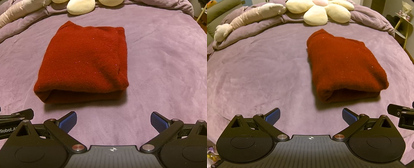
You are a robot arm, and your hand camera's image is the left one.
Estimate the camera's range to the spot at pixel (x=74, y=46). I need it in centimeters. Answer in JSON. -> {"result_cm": 26.3}
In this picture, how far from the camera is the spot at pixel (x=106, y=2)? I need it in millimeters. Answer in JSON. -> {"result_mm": 551}
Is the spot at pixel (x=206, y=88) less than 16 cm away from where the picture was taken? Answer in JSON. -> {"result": false}
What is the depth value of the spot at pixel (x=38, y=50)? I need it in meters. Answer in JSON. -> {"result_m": 0.446}
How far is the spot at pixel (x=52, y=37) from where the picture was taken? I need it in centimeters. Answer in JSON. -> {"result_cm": 48.1}
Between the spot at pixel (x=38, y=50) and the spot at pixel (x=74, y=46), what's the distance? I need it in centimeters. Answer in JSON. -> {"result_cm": 28.9}
